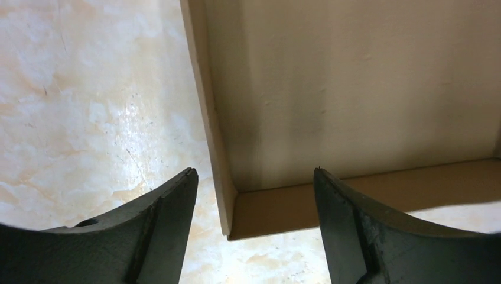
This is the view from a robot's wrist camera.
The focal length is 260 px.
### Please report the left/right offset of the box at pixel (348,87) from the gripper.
For the fingers to line up with the box, the hand should shift 7.7 cm right.

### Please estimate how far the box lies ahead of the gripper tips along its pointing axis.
To be level with the box, the gripper must still advance 8.8 cm.

